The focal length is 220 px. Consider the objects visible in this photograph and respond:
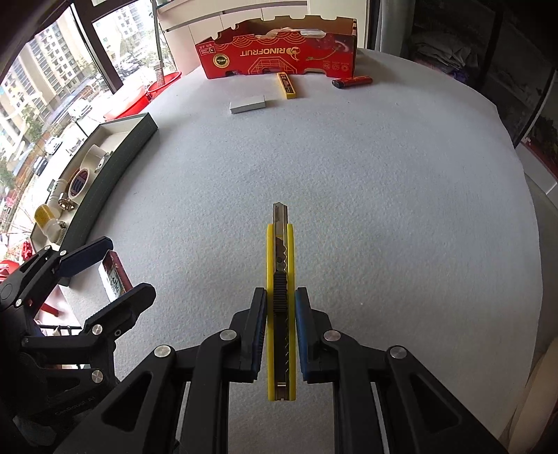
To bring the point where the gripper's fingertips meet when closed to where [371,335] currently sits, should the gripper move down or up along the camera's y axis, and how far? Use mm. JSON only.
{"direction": "down", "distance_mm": 36}

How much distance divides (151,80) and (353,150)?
1.81 m

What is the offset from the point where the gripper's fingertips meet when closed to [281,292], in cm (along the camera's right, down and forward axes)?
(-0.1, -0.7, -1.3)

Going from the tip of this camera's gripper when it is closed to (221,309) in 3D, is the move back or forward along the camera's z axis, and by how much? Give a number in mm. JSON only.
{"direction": "forward", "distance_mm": 30}

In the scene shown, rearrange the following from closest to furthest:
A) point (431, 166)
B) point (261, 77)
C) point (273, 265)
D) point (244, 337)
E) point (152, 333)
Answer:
point (244, 337) → point (273, 265) → point (152, 333) → point (431, 166) → point (261, 77)

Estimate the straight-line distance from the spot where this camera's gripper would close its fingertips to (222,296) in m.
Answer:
0.06

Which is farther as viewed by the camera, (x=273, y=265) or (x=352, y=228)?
(x=352, y=228)

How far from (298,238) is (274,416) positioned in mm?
145

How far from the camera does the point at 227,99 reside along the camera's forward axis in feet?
0.93

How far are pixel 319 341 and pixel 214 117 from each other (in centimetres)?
30.7

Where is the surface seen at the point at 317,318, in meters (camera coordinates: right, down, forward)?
(0.016, 0.035, 0.090)

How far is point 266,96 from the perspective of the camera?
27.2 centimetres

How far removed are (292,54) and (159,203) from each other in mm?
313

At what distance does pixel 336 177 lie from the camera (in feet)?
0.65

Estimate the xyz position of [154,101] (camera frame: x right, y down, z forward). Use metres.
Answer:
(-0.278, -0.300, 0.337)

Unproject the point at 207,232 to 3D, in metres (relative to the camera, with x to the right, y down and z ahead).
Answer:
(-0.068, -0.006, 0.188)

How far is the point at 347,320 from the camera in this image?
0.15 m

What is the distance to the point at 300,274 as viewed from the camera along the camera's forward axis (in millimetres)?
164

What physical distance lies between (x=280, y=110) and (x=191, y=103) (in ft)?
0.57

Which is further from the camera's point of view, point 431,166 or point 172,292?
point 431,166

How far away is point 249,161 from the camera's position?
217 mm

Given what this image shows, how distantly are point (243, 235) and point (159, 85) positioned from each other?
5.438 ft

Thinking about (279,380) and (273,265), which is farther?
(273,265)

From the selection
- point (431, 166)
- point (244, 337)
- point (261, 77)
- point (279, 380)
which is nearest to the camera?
point (244, 337)

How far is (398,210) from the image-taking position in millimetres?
176

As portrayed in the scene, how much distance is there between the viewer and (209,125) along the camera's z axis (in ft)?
0.84

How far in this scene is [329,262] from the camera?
0.17 m
